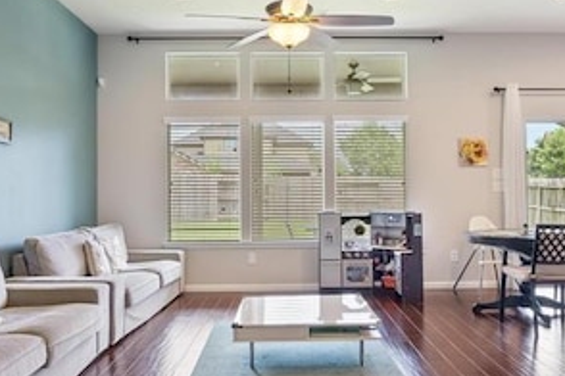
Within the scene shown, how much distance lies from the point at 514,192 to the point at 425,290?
5.29ft

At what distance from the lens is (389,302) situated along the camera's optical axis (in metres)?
5.61

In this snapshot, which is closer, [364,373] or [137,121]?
[364,373]

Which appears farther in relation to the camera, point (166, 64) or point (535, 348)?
point (166, 64)

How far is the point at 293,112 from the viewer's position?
21.1ft

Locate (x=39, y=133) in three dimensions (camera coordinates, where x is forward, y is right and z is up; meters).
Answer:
(4.95, -2.31, 0.52)

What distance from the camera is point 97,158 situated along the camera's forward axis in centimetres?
642

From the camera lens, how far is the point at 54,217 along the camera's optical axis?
5249mm

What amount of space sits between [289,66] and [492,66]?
8.43ft

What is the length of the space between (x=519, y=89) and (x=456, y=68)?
2.73 feet

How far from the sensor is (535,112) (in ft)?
20.8

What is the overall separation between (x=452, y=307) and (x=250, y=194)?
8.96ft

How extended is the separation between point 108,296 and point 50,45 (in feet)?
9.08

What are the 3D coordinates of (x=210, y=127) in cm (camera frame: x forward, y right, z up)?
(646, -90, 76)

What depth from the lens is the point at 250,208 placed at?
645 centimetres

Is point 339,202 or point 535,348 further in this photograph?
point 339,202

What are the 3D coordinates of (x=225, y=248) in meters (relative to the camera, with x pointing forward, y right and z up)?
(6.41, -0.70, -0.76)

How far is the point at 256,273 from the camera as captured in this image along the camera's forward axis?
6.41 meters

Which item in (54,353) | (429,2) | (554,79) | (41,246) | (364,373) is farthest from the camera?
(554,79)

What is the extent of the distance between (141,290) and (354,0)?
350cm

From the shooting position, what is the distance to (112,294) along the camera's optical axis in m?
4.05

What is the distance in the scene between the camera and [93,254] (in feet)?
15.7

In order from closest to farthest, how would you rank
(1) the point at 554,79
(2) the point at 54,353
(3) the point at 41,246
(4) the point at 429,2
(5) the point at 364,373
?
(2) the point at 54,353 < (5) the point at 364,373 < (3) the point at 41,246 < (4) the point at 429,2 < (1) the point at 554,79
